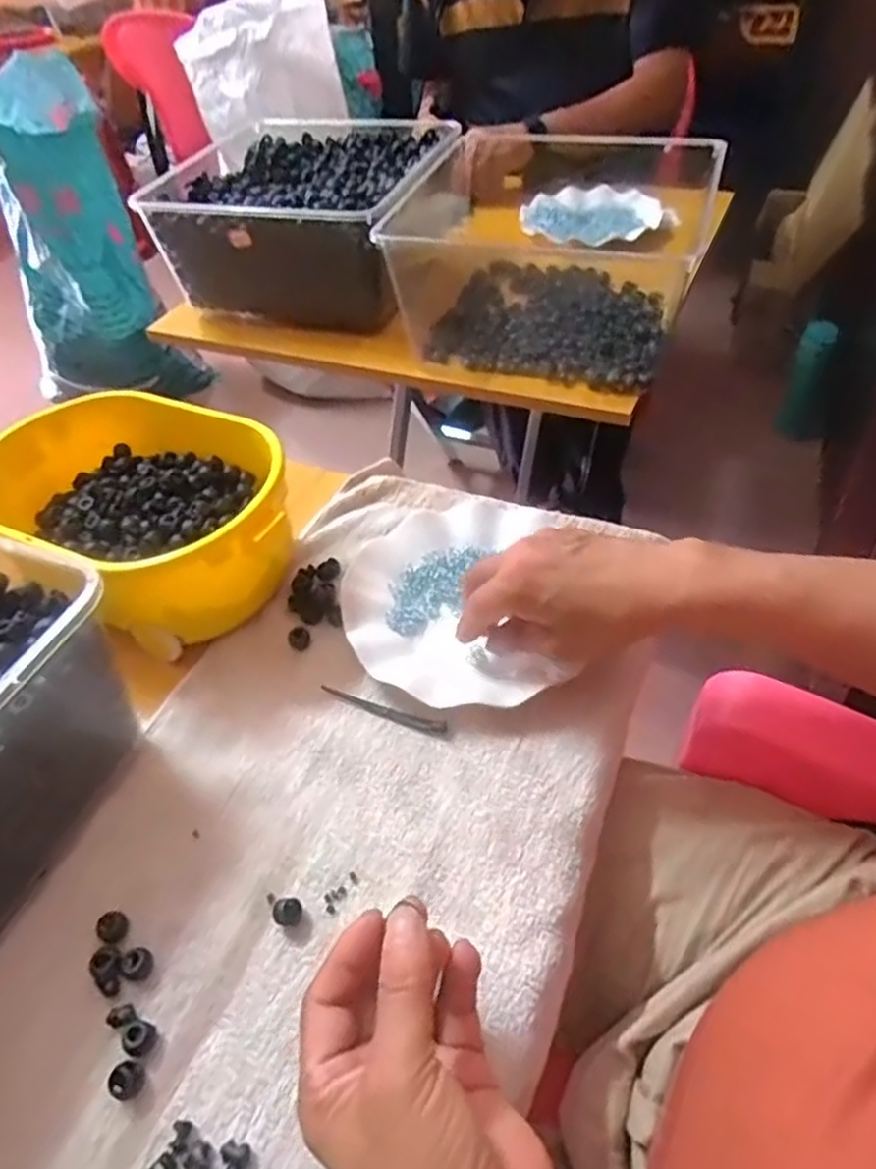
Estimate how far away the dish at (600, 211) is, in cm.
97.1
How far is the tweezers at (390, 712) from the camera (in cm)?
47.3
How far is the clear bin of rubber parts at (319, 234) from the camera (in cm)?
88.1
